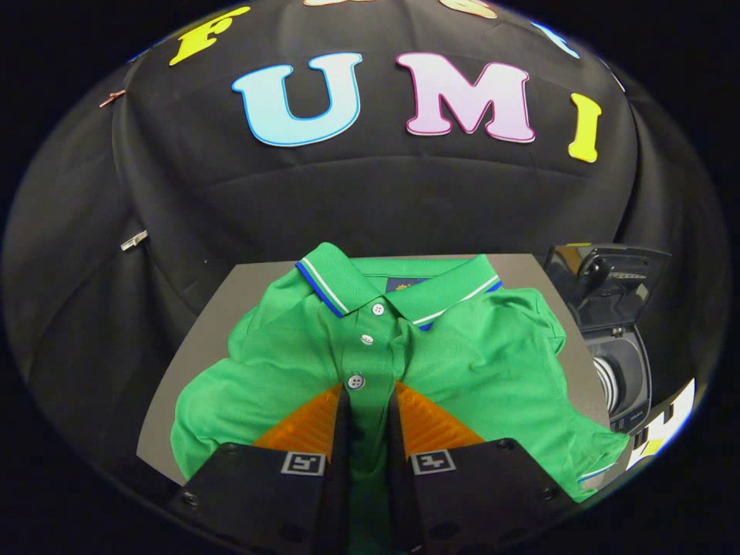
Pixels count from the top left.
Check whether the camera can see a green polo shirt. yes
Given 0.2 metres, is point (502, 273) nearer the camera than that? no
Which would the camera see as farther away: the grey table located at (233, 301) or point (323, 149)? point (323, 149)
